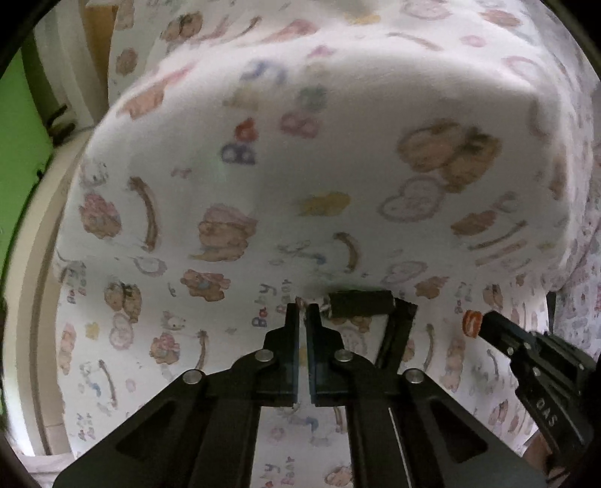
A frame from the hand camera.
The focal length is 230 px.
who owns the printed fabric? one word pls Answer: Unknown
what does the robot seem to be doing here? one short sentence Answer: It seems to be handling a small black strip-like item on the cloth.
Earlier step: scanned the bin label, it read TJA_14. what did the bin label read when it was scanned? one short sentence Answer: The bin label read TJA_14.
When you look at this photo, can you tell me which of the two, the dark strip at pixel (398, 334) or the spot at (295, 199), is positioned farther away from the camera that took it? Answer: The dark strip at pixel (398, 334) sits farther back.
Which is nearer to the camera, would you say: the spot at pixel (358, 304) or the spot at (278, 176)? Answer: Going with the spot at (278, 176).
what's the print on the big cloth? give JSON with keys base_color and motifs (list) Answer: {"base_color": "white", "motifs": ["teddy bears", "hearts", "lettering"]}
